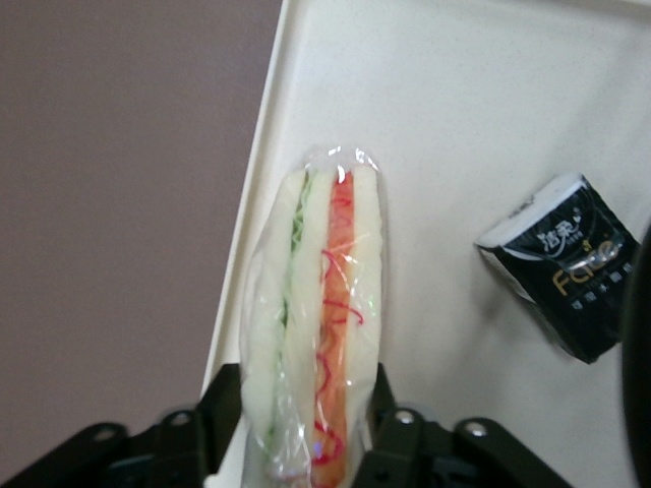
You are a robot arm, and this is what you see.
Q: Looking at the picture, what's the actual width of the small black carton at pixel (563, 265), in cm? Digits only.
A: 6.6
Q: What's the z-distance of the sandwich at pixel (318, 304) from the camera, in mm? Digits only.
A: 141
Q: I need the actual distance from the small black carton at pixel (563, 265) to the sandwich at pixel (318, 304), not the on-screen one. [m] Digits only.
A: 0.109
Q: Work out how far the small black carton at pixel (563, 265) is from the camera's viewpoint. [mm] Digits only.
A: 169
